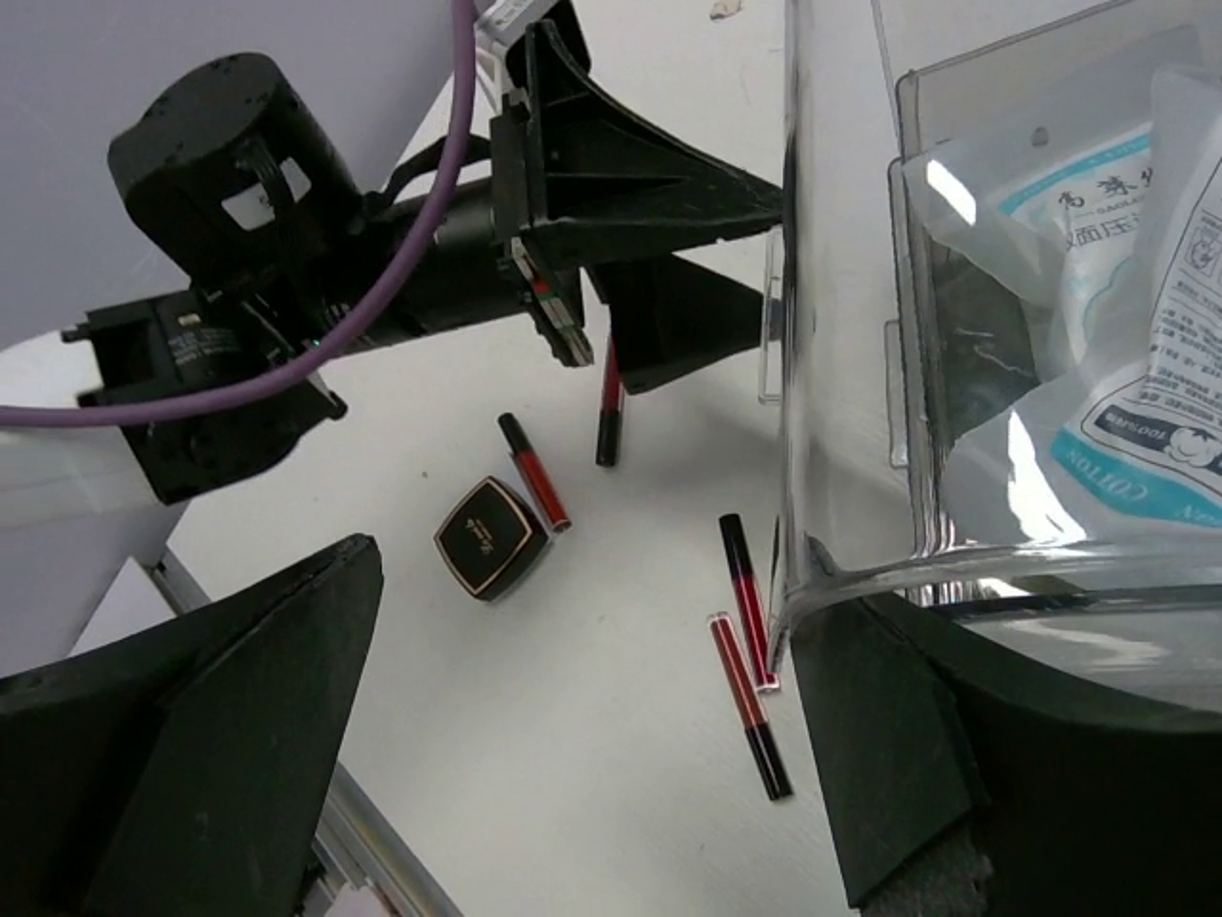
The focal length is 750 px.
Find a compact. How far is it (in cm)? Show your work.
Pixel: (493, 537)
Opposite edges: (455, 578), (525, 502)
Apparent span = √((525 − 455)² + (578 − 502)²) = 103 px
Physical span ≈ 7.0 cm
Depth = focal length × physical span ÷ apparent span = 750 × 7.0 ÷ 103 = 51.0 cm
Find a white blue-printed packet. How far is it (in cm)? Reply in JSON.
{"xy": [1127, 287], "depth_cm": 22.9}
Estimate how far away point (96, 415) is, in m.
0.261
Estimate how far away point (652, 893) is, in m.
0.414
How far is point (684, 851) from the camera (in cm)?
41.2
